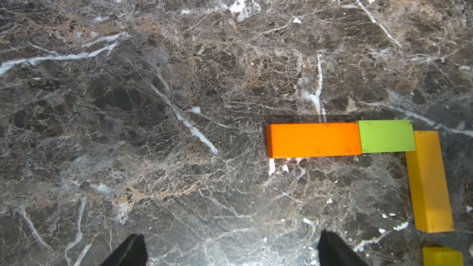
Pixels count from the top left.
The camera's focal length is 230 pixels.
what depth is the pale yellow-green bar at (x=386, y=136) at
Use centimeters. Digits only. 22.4
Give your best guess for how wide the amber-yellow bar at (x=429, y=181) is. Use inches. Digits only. 1.3
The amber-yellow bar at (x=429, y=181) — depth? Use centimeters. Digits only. 22.3
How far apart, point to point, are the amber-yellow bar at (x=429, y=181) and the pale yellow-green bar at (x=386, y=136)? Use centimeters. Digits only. 5.9
